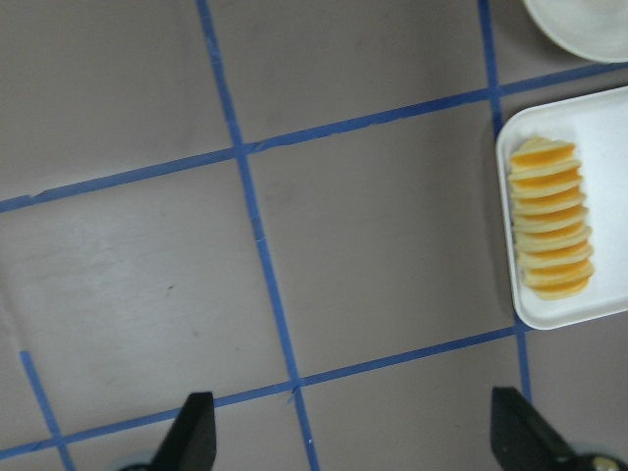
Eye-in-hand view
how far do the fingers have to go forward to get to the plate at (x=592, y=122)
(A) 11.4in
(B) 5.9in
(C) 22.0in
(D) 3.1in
A
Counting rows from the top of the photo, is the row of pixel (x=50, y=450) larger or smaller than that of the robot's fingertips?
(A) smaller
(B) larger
B
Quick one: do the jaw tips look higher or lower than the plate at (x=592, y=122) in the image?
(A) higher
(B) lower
B
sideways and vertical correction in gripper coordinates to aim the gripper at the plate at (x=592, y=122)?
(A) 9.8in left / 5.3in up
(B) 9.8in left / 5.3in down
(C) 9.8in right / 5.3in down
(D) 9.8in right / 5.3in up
D
